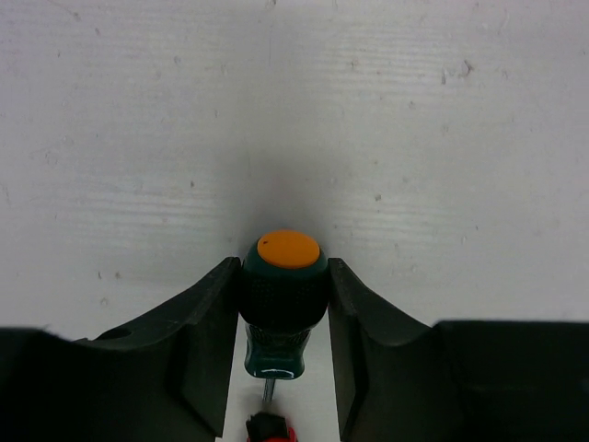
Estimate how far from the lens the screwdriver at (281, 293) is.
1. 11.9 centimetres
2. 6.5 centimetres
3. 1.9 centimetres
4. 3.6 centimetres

1. 11.9 centimetres

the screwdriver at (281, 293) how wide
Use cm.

2.9 centimetres

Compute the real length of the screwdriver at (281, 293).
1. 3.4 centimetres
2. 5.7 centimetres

2. 5.7 centimetres

